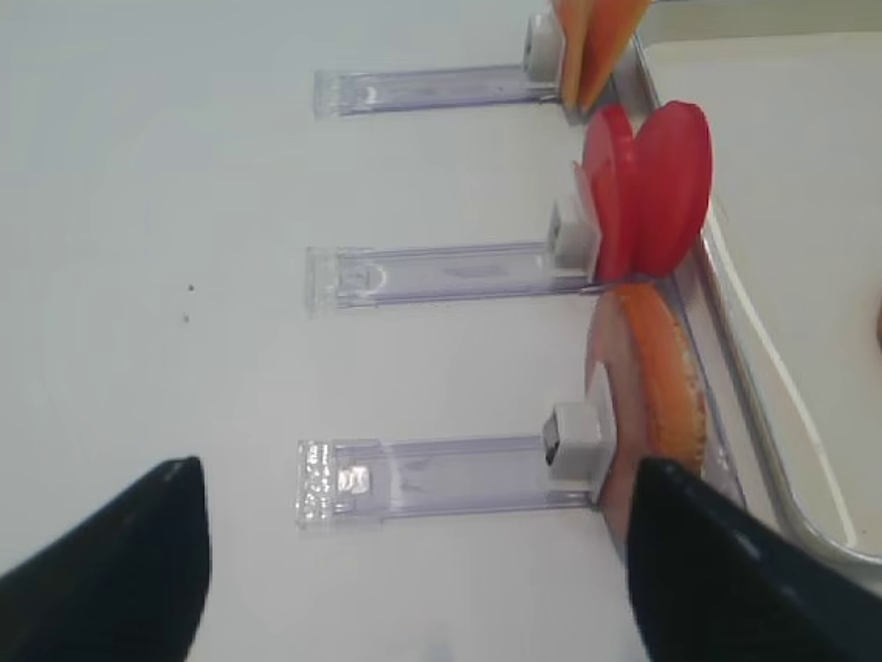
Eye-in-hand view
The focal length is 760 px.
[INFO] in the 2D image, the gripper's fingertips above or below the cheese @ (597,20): below
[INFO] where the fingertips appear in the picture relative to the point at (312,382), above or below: below
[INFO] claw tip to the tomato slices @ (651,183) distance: 259 millimeters
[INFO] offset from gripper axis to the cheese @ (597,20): 107 millimeters right, 65 millimeters up
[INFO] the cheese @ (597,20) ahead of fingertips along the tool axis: 357 millimeters
